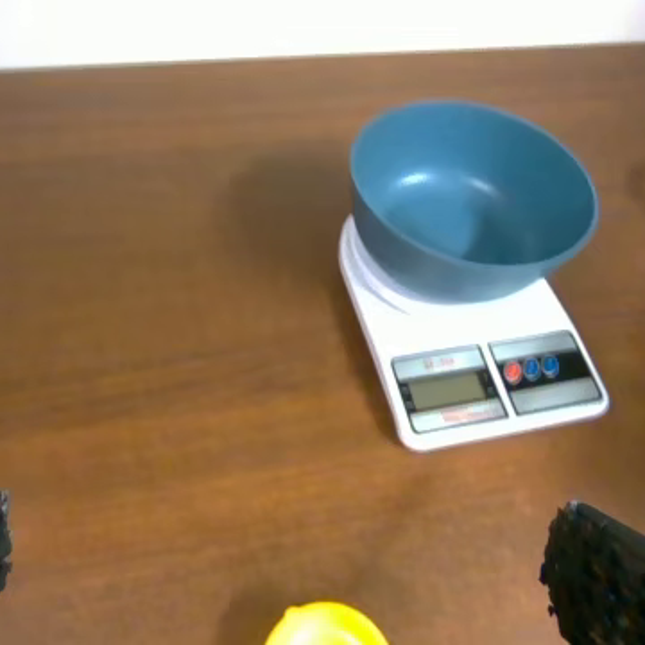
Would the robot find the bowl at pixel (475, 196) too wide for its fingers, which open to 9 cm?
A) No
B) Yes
B
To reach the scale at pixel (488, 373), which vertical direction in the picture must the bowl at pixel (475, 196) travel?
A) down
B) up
A
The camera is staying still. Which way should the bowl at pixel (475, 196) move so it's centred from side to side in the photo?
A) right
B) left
B
